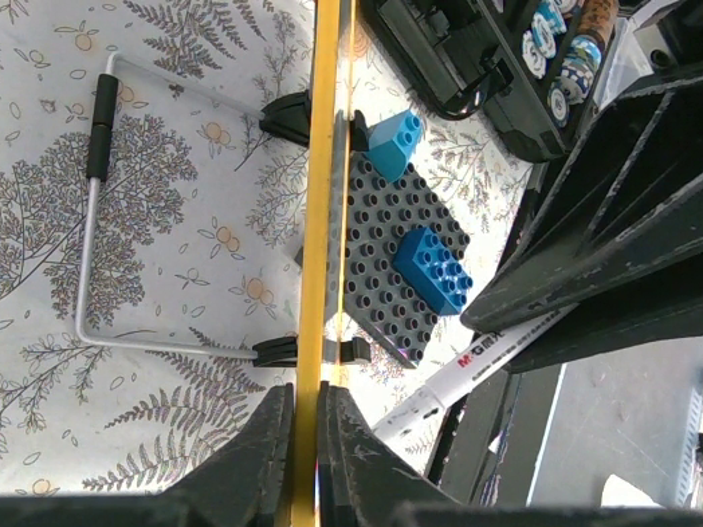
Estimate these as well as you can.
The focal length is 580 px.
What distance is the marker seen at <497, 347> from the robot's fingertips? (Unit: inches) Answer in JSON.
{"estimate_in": 2.1}
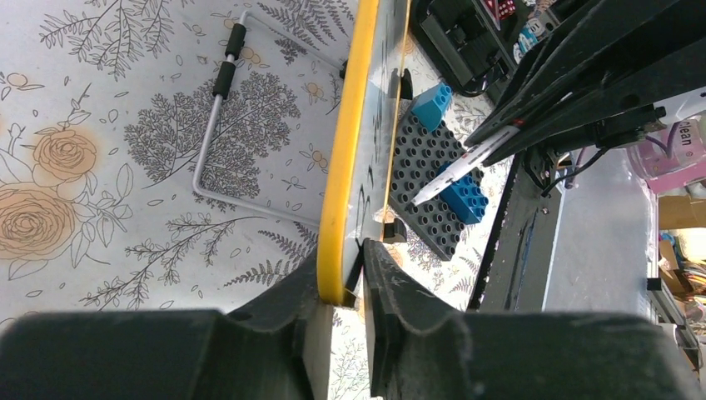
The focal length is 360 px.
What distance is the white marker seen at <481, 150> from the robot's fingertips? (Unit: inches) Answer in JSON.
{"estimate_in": 4.4}
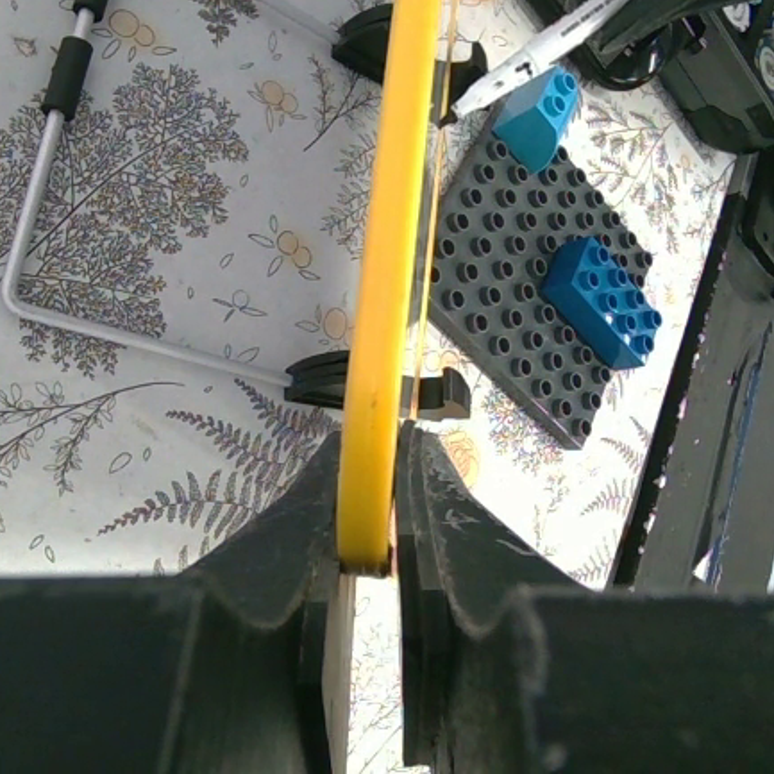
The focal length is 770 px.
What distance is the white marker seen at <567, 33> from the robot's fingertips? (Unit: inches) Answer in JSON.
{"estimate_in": 6.2}
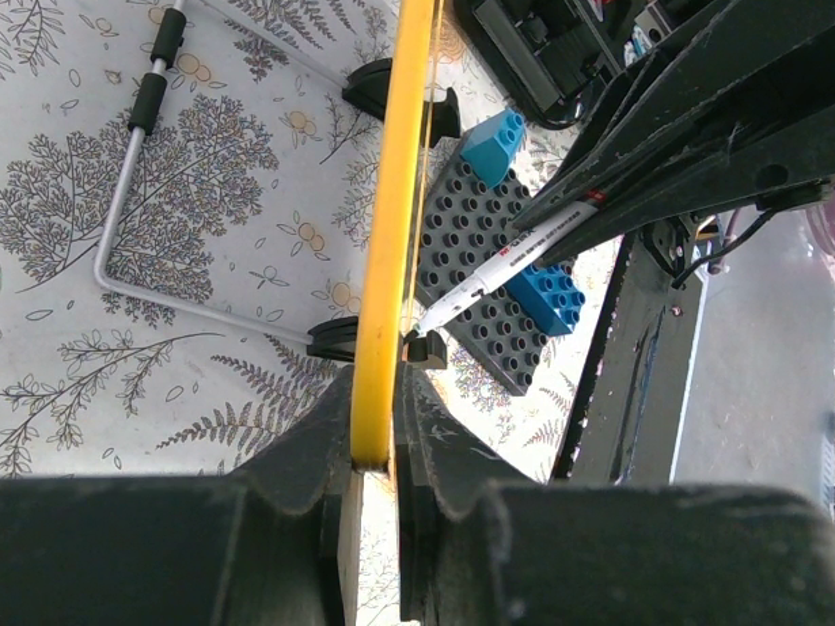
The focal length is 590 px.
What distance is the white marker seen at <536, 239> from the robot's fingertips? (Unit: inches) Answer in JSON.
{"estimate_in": 3.4}
